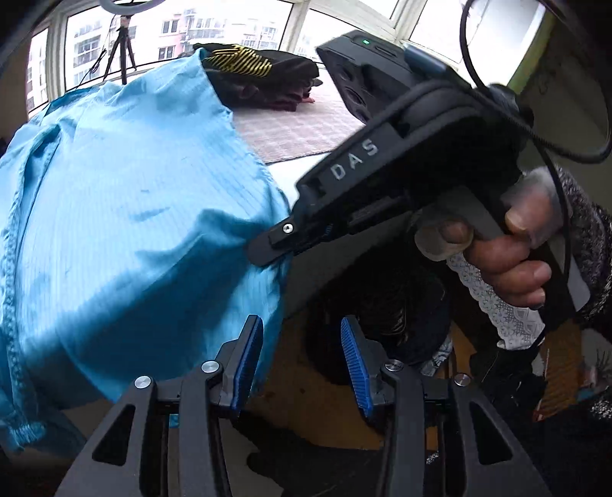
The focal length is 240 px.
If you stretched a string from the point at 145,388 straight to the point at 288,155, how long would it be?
29.3 centimetres

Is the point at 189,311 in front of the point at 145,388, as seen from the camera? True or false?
false

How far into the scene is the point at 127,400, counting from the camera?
5.4 centimetres

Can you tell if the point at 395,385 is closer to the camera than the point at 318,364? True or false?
true

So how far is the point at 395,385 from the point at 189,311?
14.4 centimetres

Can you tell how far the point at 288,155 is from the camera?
28.8 centimetres

